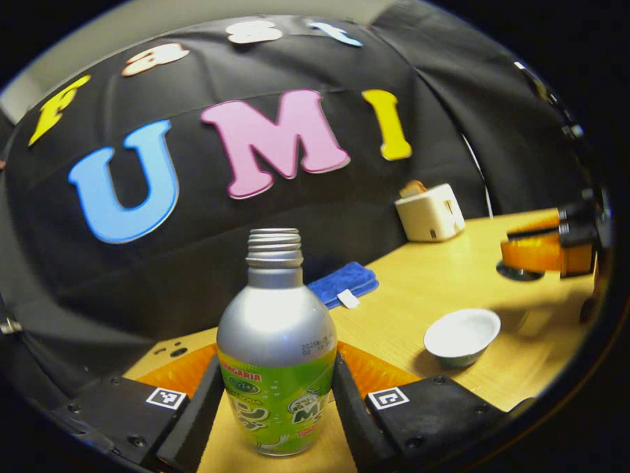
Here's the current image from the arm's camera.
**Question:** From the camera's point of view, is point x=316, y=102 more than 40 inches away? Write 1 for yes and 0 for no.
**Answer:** 0

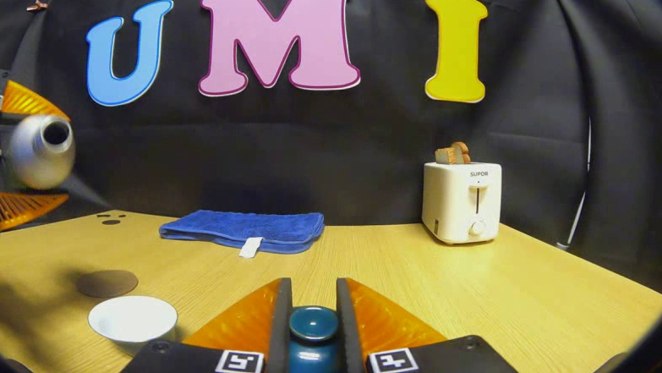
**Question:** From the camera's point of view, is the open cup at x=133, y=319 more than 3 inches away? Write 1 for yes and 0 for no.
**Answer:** 1

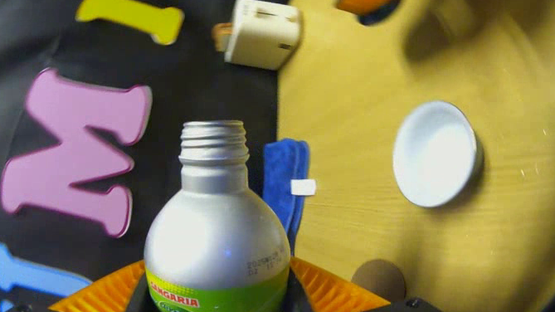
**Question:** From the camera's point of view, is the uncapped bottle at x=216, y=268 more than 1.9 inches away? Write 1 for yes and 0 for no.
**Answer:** 1

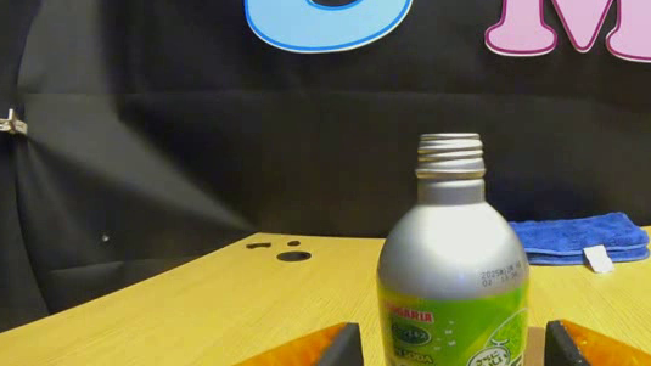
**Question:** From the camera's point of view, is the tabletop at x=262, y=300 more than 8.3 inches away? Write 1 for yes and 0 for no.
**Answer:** 1

